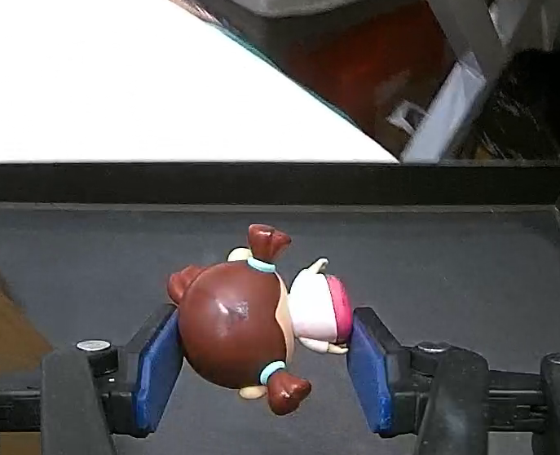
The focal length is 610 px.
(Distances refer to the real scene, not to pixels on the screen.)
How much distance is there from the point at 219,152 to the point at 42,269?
120 millimetres

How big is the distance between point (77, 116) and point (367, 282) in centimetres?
21.9

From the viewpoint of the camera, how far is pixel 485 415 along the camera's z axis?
0.076 meters

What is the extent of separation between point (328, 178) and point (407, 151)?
41.3 centimetres

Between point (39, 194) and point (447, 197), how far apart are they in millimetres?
219

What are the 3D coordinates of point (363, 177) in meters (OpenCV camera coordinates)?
(0.042, -0.025, 0.299)

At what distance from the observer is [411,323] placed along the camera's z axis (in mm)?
273

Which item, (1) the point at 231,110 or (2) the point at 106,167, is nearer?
(2) the point at 106,167

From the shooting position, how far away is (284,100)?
1.216 feet

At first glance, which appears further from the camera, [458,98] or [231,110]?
[458,98]

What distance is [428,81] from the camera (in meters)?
0.757

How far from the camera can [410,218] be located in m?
0.307

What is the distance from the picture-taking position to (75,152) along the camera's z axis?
1.170 ft

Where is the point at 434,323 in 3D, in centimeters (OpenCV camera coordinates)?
(7.1, 4.5, 27.2)

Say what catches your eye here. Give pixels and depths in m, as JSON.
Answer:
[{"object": "black tray", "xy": [412, 239], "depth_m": 0.300}, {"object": "brown-haired girl figurine", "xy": [249, 329], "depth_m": 0.120}]

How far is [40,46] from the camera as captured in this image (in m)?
0.433

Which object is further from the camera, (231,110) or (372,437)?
(231,110)

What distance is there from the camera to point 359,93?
0.683m
